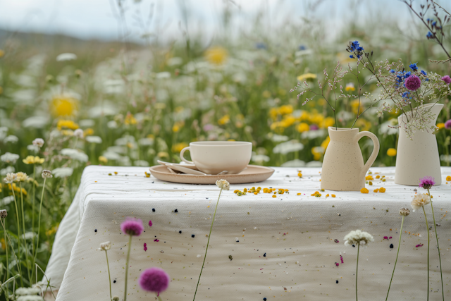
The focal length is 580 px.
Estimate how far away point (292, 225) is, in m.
0.809
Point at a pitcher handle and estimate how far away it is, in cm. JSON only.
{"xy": [374, 149], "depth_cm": 89.9}
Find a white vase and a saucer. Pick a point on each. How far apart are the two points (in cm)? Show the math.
White vase: pixel (418, 153), depth ≈ 93.9 cm
Saucer: pixel (212, 179), depth ≈ 95.5 cm
Gap across the image ≈ 33.8 cm
Depth gap = 95.5 − 93.9 = 1.6 cm
Distance = √(gap across the image² + depth gap²) = √(33.8² + 1.6²) = 33.8 cm
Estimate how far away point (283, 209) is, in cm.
81.0
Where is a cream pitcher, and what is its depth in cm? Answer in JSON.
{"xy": [346, 160], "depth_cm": 90.0}
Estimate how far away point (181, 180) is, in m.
0.967
